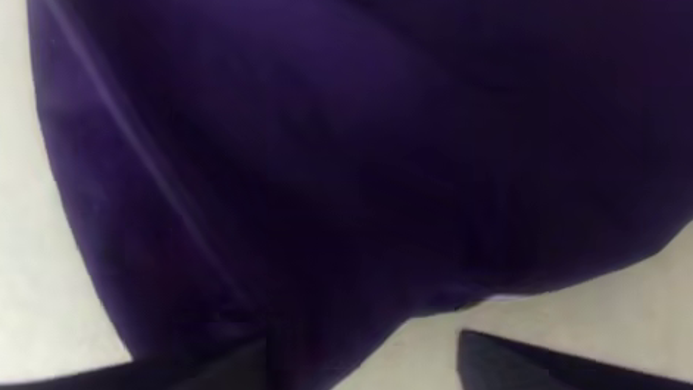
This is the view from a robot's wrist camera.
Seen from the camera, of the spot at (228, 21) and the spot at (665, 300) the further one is the spot at (665, 300).
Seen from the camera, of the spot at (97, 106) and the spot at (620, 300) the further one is the spot at (620, 300).
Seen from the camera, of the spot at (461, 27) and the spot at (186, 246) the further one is the spot at (461, 27).
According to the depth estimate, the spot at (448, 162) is 16 centimeters from the camera.
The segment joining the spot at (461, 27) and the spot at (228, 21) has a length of 9 centimeters.
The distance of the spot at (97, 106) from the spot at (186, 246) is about 5 centimeters.
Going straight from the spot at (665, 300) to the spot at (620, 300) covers 3 centimeters.
